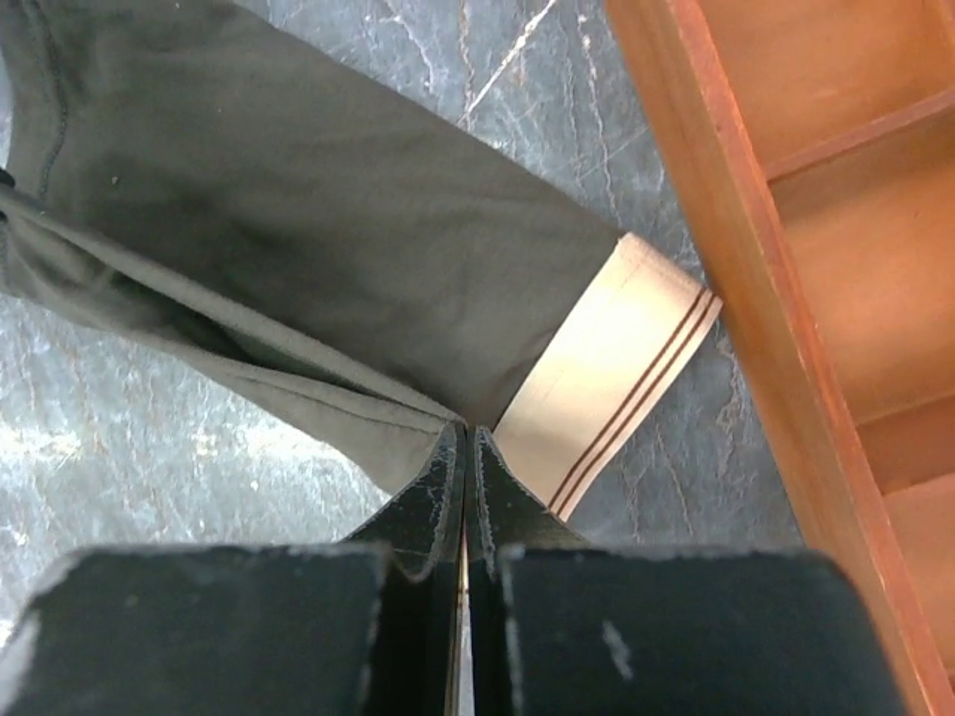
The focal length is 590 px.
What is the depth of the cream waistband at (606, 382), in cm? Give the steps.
Physical span ≈ 3.5 cm
Endpoints: (550, 344), (648, 411)
Span in pixels = sqrt((648 - 550)^2 + (411 - 344)^2) = 119 px
Depth = focal length * physical span / span in pixels = 590 * 3.5 / 119 = 17.4 cm
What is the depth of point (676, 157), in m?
0.168
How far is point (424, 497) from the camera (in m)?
0.097
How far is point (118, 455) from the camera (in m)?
0.210
